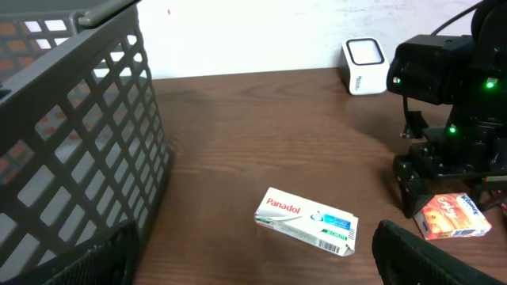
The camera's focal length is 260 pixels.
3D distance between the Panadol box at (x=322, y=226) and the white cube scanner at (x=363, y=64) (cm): 37.4
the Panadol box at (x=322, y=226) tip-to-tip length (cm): 12.7
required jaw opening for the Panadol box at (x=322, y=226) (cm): 5.3
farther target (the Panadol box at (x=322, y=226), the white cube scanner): white cube scanner
